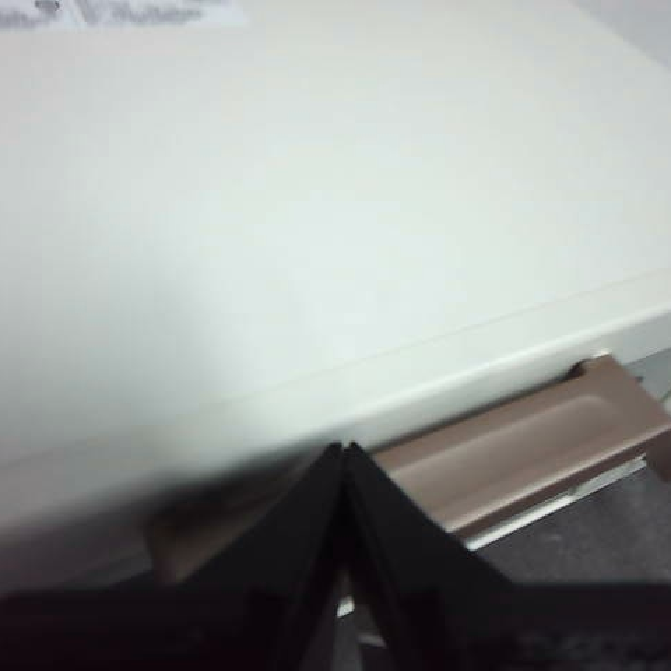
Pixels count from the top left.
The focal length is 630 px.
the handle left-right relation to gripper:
Right.
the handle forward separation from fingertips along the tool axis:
1 inch.
